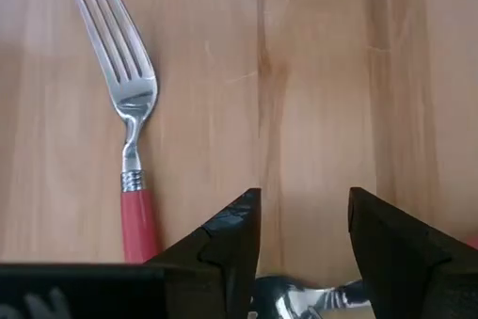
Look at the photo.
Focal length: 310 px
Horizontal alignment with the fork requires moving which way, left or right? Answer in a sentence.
To grasp the fork, the jaws have to slide left.
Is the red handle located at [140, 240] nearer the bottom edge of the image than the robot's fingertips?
Yes.
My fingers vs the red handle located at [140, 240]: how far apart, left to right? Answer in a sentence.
Measured sideways from the fingers, the position of the red handle located at [140, 240] is 6.9 centimeters to the left.
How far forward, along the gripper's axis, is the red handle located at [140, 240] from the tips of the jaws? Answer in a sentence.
Ignoring sideways offset, the red handle located at [140, 240] is ahead of the fingertips along the gripper's pointing direction by 1.7 centimeters.
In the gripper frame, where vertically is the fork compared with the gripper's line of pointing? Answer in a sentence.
In the eye-in-hand camera, the up/down gap between the gripper's aim and the fork is 4.7 centimeters up.
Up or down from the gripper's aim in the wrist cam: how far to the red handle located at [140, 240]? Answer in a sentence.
Relative to where the jaws point in the wrist view, the red handle located at [140, 240] is 2.8 centimeters down.
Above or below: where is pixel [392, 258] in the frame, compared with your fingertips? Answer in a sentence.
Pixel [392, 258] appears below the fingertips in the frame.
